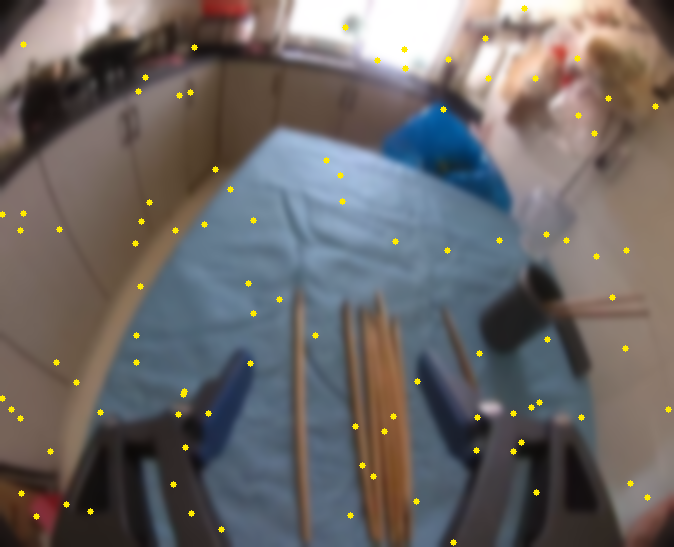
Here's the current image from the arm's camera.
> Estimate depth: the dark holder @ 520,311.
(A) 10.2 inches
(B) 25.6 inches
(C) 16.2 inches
(A)
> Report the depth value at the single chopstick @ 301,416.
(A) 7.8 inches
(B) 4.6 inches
(A)
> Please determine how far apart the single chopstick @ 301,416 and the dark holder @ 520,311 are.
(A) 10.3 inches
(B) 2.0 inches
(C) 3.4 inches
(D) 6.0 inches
(A)
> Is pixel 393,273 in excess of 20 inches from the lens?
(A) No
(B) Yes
(A)
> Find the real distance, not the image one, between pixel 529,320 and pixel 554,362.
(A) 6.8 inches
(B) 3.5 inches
(A)
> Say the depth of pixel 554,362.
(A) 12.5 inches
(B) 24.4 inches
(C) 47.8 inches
(A)
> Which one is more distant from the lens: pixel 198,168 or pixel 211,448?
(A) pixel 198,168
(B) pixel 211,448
(A)
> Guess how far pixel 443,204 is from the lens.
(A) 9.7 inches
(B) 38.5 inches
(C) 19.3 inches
(C)
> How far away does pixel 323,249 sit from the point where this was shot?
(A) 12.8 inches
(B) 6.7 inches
(A)
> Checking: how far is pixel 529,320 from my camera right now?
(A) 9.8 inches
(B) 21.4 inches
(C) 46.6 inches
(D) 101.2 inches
(A)
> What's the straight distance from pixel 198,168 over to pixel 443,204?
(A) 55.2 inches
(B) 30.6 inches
(A)
